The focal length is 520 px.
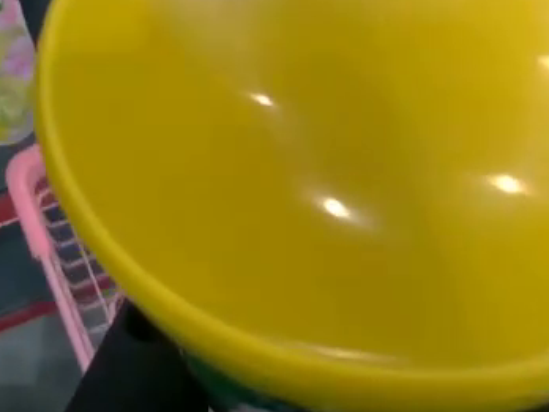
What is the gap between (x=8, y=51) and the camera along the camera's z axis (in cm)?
47.6

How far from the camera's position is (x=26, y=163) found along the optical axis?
1.218 ft

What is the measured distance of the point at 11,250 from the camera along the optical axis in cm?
91.2

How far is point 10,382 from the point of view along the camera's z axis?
0.969 meters

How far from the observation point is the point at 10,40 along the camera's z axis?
467 mm

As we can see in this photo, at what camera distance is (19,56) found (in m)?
0.486

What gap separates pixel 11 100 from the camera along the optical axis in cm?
53.0
